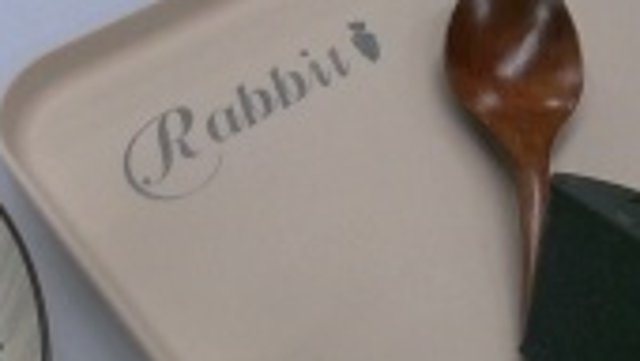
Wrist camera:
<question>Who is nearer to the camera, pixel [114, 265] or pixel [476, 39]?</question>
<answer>pixel [114, 265]</answer>
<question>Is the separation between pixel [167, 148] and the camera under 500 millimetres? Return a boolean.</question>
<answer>true</answer>
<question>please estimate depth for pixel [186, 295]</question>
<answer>213 millimetres</answer>
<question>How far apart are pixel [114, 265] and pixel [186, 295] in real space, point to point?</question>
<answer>22 millimetres</answer>
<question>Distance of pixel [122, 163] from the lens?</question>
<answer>241 millimetres</answer>
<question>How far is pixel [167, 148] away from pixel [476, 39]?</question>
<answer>103 millimetres</answer>
